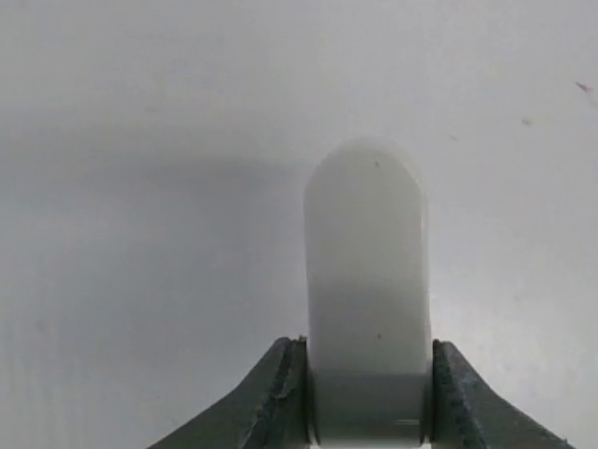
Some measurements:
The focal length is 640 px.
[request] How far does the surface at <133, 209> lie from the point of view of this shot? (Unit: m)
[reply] The depth is 0.222 m.
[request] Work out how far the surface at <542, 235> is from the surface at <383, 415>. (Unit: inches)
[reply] It comes to 5.4 in.
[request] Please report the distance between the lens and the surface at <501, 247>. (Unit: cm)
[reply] Somewhere near 22.9 cm.
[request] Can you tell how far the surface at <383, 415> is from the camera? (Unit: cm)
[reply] 12.0 cm or so.
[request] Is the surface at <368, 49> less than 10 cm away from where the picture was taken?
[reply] No.
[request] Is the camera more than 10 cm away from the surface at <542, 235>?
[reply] Yes.
